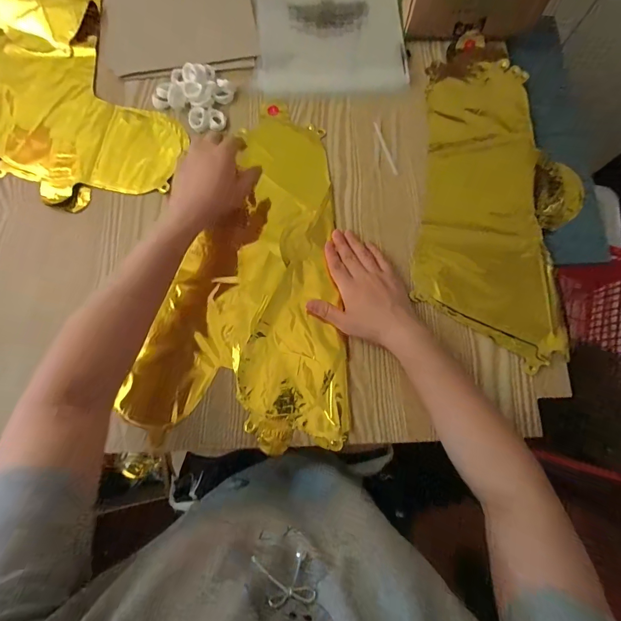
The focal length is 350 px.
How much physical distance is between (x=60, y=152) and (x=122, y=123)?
0.290 feet

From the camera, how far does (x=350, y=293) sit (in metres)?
0.405

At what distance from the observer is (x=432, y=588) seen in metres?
0.252

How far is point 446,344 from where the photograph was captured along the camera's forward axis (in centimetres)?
41.5

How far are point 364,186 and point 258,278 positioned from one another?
7.27 inches

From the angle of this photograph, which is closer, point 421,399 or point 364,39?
point 421,399

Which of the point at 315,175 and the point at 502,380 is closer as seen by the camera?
the point at 502,380

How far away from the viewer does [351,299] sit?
1.322 feet

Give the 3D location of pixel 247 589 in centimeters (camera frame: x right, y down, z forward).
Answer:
(-4.0, 17.5, 22.2)

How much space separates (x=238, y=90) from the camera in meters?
0.483

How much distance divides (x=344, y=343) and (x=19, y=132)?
50.8 cm

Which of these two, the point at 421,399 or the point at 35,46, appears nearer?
the point at 421,399

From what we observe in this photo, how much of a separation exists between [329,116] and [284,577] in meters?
0.515

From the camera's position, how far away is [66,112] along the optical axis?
478 mm

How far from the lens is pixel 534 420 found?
402mm

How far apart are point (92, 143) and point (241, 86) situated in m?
0.214

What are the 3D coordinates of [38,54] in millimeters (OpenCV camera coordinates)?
(-386, -363, 500)

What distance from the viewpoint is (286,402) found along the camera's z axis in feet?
1.317

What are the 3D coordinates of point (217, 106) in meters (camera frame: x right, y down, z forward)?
(-0.125, -0.275, 0.474)

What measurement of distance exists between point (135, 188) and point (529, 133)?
0.543 metres

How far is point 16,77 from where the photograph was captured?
49.0cm

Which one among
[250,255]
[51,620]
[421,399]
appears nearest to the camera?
[51,620]

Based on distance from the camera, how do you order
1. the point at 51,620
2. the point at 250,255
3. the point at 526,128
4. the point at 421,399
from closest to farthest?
the point at 51,620, the point at 421,399, the point at 250,255, the point at 526,128
